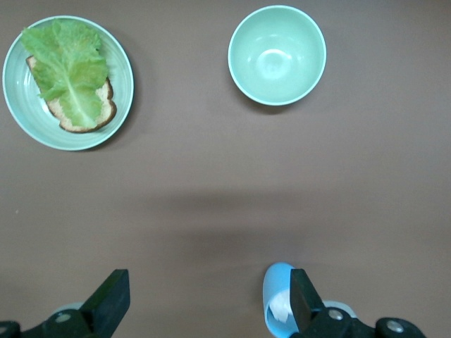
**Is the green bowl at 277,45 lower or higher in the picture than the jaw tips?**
higher

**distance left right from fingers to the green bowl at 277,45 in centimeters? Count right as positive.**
+8.6

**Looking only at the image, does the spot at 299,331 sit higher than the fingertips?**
no

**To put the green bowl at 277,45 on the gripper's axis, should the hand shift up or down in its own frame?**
up

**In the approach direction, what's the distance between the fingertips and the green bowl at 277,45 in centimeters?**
26.8

